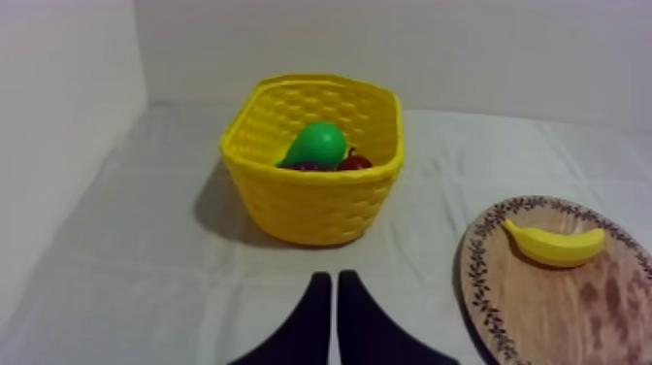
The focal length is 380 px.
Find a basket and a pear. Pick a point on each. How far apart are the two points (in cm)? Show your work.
Basket: pixel (312, 208), depth: about 35.2 cm
Pear: pixel (316, 145), depth: about 45.3 cm
Gap across the image: about 7.0 cm
Depth gap = 45.3 - 35.2 = 10.1 cm
Total distance = sqrt(gap across the image^2 + depth gap^2) = sqrt(7.0^2 + 10.1^2) = 12.3 cm
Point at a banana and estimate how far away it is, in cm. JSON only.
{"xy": [555, 245], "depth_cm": 36.8}
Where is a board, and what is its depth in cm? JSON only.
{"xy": [553, 301], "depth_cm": 33.4}
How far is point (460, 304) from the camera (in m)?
0.344
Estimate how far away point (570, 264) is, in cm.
36.5
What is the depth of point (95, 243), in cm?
39.1
